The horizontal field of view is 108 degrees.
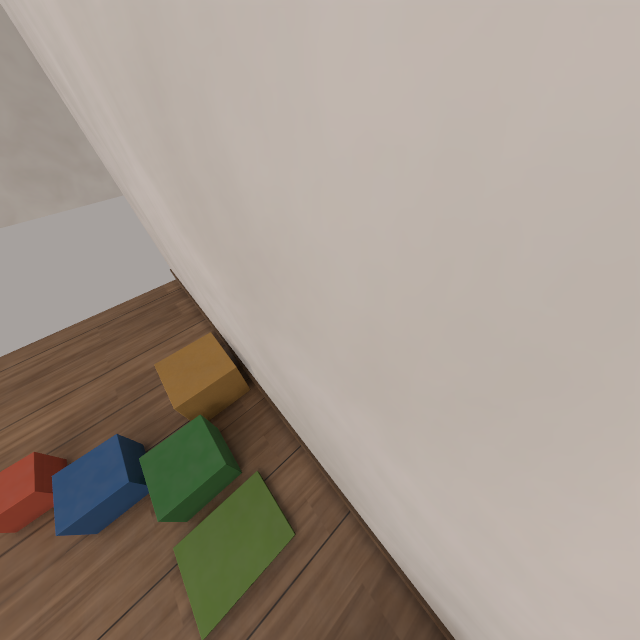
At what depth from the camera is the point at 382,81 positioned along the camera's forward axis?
2.54 inches

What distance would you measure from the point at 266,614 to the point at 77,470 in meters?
0.767

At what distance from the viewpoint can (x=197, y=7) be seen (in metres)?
0.103

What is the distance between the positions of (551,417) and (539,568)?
131mm

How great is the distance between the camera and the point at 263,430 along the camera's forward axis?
99.8cm

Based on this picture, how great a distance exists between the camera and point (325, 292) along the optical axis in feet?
0.497

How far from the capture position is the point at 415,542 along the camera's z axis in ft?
1.109

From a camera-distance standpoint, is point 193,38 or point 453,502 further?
point 453,502

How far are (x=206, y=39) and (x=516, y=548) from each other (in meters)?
0.326

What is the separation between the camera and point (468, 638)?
42.4cm

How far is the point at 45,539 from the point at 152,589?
0.449 metres

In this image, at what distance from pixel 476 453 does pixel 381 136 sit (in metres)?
0.151

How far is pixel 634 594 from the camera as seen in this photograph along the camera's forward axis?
9.2 cm

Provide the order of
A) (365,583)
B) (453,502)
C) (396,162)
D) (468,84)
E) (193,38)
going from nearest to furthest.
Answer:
1. (468,84)
2. (396,162)
3. (193,38)
4. (453,502)
5. (365,583)

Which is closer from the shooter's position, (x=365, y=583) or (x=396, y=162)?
(x=396, y=162)

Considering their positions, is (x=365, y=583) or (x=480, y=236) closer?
(x=480, y=236)

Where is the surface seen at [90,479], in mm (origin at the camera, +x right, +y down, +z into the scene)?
(-769, 535, 768)

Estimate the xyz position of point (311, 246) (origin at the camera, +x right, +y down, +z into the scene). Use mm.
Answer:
(-5, -43, 135)

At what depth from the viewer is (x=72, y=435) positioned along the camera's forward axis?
1.020m

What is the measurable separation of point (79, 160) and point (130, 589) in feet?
12.833

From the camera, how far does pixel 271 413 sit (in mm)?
1045

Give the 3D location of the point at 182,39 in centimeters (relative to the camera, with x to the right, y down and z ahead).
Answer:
(-7.5, -15.2, 12.4)

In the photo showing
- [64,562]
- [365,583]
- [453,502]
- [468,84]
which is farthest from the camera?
[64,562]
